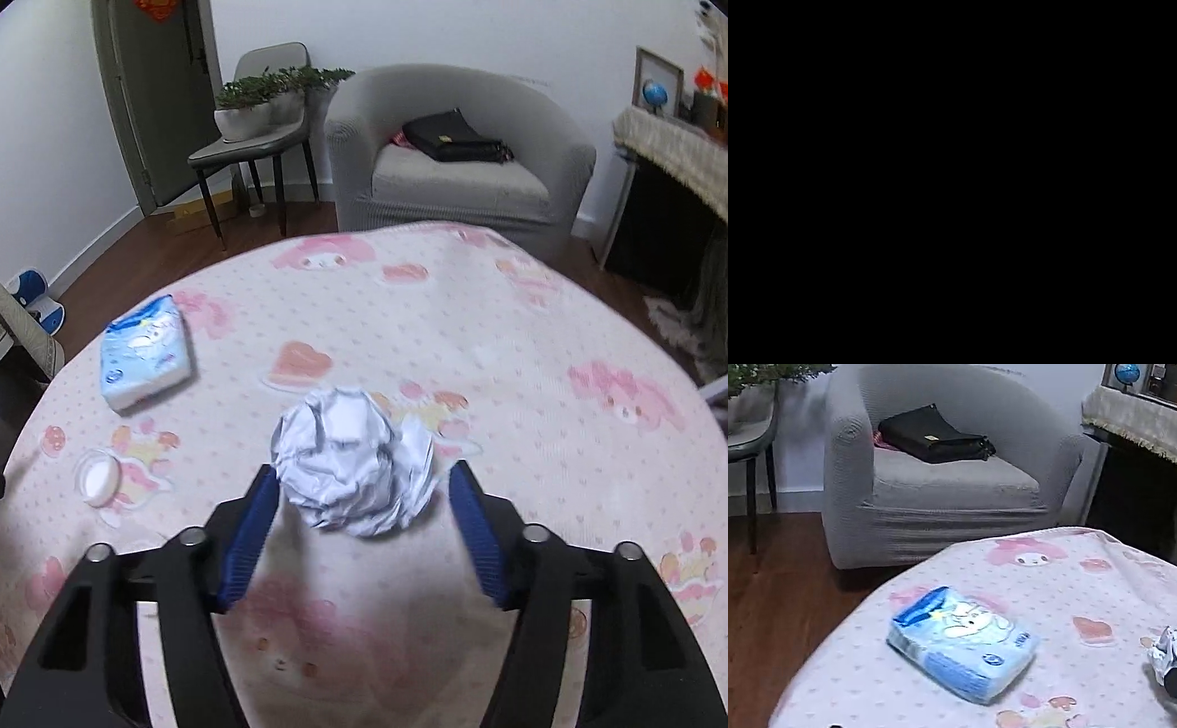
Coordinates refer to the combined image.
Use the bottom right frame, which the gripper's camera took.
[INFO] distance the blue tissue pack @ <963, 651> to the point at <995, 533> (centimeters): 92
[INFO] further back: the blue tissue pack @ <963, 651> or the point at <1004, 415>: point at <1004, 415>
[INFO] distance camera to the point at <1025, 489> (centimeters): 108
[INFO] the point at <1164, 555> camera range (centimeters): 163
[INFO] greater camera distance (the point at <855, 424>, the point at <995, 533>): point at <995, 533>
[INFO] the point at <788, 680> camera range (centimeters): 79
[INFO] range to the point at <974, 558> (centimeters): 31
